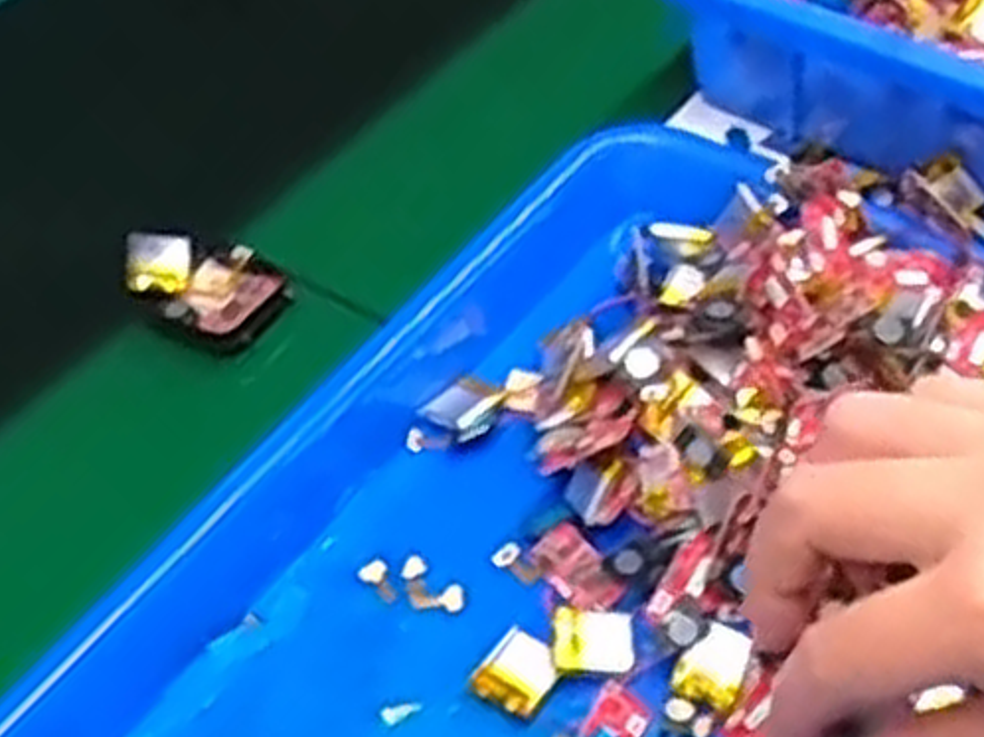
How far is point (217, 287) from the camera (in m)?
0.500
